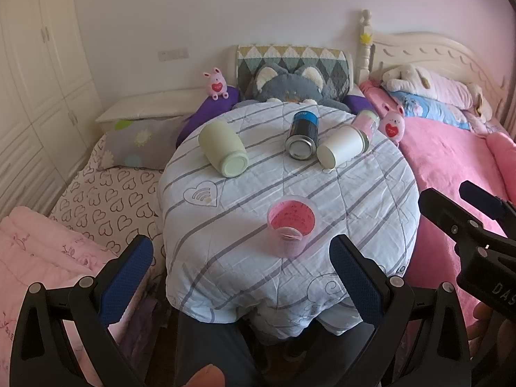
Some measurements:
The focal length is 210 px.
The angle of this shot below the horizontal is 48°.
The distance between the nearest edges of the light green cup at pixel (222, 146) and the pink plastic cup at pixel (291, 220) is 13.1 cm.
